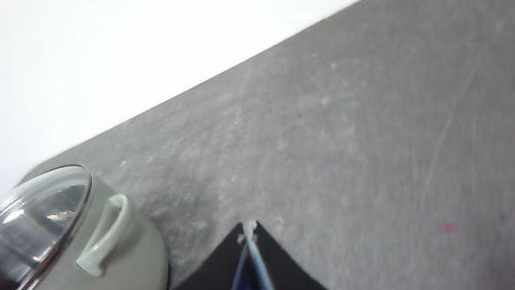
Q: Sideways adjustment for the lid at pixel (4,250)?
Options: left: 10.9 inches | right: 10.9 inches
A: left: 10.9 inches
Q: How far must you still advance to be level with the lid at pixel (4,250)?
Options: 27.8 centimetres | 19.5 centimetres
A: 27.8 centimetres
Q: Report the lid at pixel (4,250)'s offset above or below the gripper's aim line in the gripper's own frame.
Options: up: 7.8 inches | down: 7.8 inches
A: down: 7.8 inches
